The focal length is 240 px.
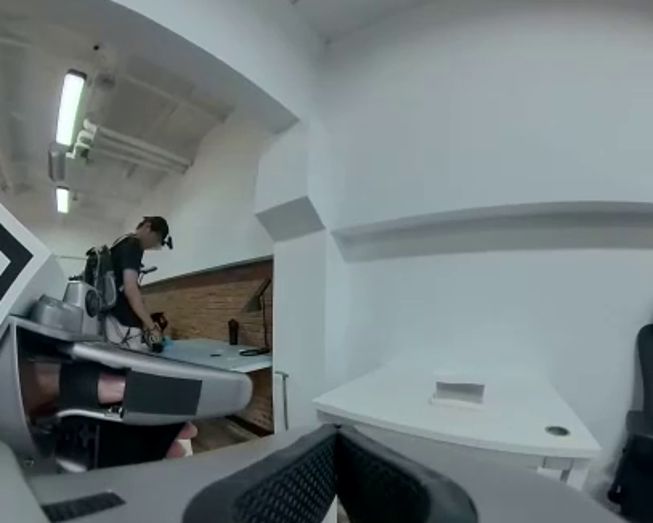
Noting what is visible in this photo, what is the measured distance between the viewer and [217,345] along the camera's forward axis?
5.917ft

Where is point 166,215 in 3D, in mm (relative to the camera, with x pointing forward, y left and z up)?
(3065, 2187, 681)

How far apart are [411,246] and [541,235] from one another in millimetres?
612

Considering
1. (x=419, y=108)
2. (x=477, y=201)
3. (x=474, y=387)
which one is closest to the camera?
(x=474, y=387)

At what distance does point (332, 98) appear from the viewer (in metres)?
1.487

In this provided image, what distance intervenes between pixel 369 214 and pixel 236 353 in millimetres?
1216

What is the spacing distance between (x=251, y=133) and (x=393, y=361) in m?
2.159

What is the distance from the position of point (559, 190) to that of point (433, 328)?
805 mm

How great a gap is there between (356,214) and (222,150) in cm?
188.4

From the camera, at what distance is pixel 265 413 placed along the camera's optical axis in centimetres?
161.7

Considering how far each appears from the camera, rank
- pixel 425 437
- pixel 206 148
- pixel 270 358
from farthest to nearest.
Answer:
pixel 206 148, pixel 270 358, pixel 425 437

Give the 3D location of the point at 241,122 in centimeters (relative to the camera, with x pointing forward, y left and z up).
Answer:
(222.8, 82.9, 136.7)

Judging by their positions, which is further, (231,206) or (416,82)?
(231,206)

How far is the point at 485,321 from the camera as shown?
920mm

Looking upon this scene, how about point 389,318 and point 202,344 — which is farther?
point 202,344

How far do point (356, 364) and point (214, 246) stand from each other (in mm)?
1602

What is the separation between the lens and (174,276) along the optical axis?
2589 millimetres

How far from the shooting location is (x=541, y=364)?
733 millimetres

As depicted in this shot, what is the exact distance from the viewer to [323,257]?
127.3cm

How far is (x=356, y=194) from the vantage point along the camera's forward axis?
125.0 centimetres

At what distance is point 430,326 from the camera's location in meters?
1.062

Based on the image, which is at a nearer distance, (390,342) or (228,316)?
(390,342)

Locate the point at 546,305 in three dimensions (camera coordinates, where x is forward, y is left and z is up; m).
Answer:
(0.777, -0.919, -0.151)
